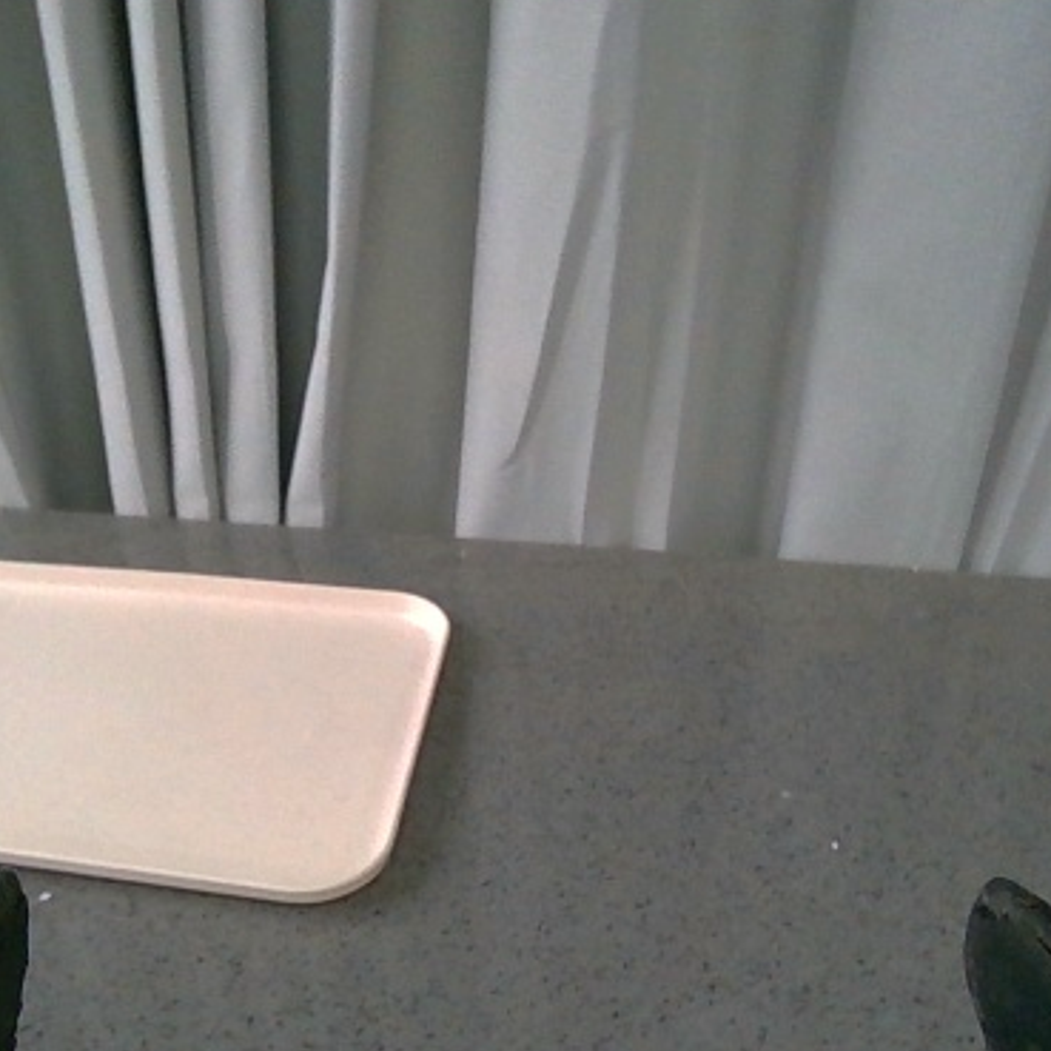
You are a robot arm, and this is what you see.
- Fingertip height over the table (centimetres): 23.9
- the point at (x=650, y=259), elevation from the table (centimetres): 17.5
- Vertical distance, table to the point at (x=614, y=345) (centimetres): 13.2
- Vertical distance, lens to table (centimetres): 31.2
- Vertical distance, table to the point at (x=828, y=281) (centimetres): 16.7
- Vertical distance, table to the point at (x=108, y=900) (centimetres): 0.0
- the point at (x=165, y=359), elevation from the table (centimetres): 10.7
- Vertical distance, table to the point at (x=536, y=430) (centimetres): 7.9
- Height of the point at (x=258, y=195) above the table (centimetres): 20.0
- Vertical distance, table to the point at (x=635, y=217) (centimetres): 19.8
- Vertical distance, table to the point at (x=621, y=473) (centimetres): 5.3
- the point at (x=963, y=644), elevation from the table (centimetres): 0.0
